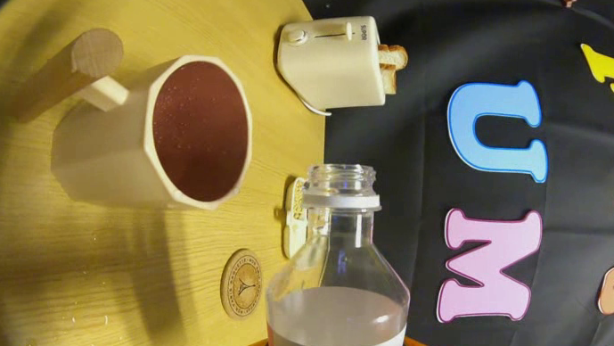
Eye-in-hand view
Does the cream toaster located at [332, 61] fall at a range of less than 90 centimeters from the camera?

Yes

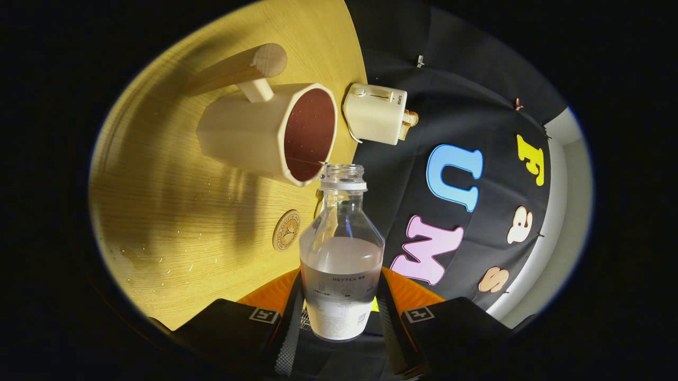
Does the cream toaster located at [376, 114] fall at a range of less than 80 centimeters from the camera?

Yes

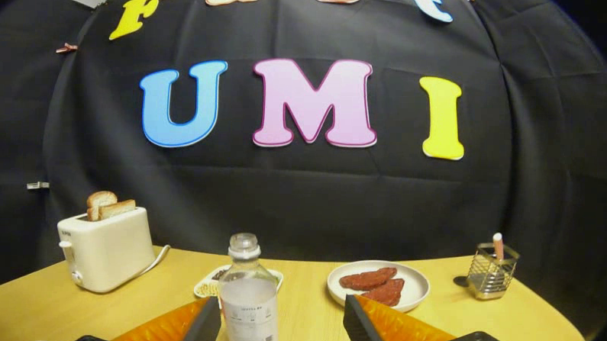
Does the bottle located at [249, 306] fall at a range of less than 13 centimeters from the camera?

No

